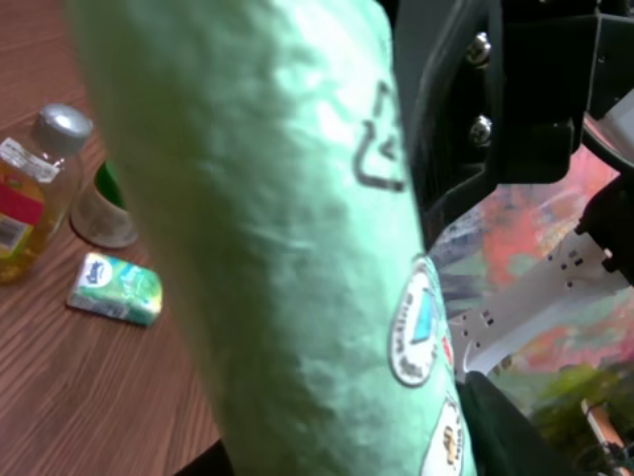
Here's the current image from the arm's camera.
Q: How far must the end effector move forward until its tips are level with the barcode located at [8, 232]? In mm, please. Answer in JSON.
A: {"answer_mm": 220}
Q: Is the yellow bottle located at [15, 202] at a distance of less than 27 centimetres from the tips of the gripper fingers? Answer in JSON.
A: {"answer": false}
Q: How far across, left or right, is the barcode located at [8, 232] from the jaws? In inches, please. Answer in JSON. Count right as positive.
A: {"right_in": -11.1}
